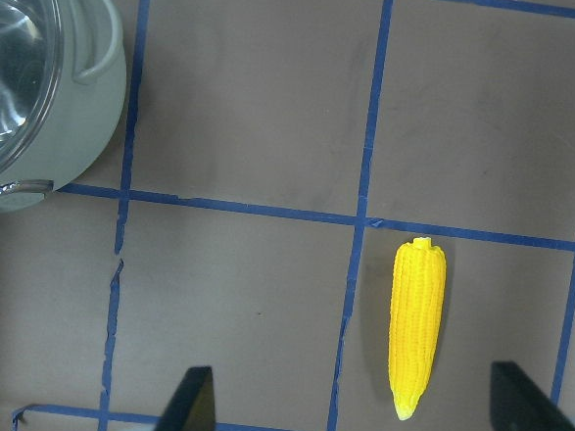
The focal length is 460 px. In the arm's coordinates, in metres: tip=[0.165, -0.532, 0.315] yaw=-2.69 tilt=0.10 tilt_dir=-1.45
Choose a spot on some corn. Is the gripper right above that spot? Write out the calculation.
Corn: at (418, 328)
Spot straight below the gripper: (320, 264)
Gap right in the image ~ 0.092 m
Gap up in the image ~ -0.060 m
Image right, in the arm's axes = (cos(yaw), sin(yaw)) = (cos(-2.69), sin(-2.69)) = (-0.900, -0.436)
Image up, in the arm's axes = (-sin(yaw), cos(yaw)) = (0.436, -0.900)
Move = gap right * image right + gap up * image up = 0.092 * (-0.900, -0.436) + (-0.060) * (0.436, -0.900) = (-0.109, 0.014) m
New position = tip + move = (0.165, -0.532) + (-0.109, 0.014) = (0.056, -0.518) m
Distance to move = sqrt((-0.109)**2 + 0.014**2) = 0.110 m
Lined up (within 0.02 m)? 0.110 >= 0.02, so no
